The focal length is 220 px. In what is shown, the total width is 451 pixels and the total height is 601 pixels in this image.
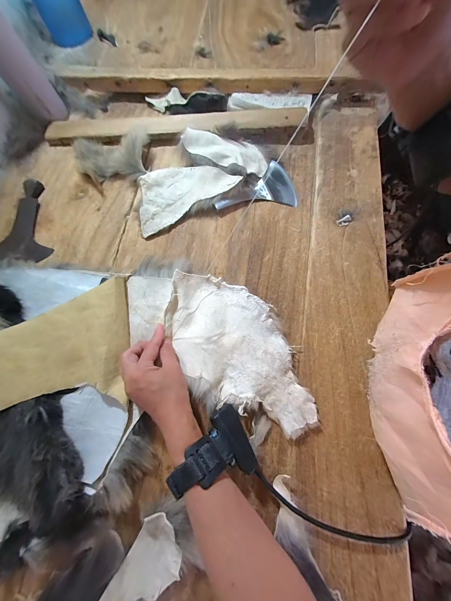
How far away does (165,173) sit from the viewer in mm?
378

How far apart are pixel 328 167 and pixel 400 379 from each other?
1.141 ft

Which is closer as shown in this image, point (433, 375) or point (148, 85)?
point (433, 375)

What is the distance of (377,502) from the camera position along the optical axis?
25.1cm

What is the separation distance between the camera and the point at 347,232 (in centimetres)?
34.3

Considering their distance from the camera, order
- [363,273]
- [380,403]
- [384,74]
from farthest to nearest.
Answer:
1. [363,273]
2. [380,403]
3. [384,74]

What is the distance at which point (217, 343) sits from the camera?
0.296 meters

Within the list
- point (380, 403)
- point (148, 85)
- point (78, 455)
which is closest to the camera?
point (380, 403)

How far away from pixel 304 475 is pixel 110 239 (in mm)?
444

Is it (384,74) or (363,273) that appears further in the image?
(363,273)

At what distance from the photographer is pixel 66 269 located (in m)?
0.342

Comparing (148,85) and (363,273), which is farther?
(148,85)

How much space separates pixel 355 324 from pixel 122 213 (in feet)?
1.382

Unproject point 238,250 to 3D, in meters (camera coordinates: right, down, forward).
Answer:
(0.021, -0.081, 0.347)

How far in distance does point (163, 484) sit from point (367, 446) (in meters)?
0.254

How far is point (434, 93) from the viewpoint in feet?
0.610

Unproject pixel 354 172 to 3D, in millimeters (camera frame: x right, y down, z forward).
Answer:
(218, -216, 367)

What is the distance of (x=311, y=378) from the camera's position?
0.963ft

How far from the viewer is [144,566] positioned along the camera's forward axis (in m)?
0.236

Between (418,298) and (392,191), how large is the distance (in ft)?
4.564

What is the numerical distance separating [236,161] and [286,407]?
381mm

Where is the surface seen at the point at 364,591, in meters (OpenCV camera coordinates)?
(0.148, 0.309, 0.231)

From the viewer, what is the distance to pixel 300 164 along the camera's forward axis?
38.0 cm
